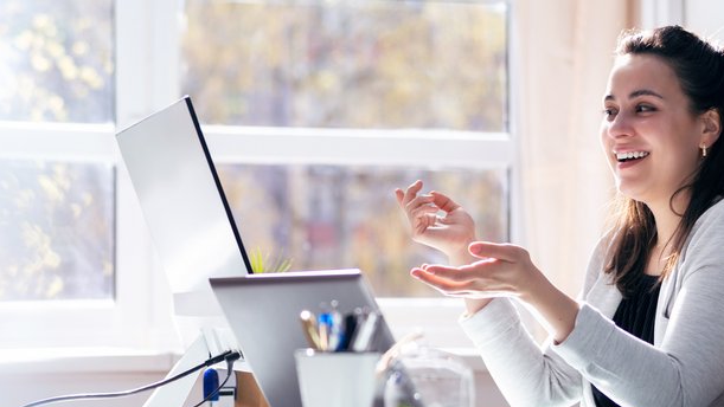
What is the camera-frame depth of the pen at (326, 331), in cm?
208.2
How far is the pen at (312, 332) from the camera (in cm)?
210.9
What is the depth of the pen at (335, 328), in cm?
207.1
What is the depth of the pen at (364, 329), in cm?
207.7
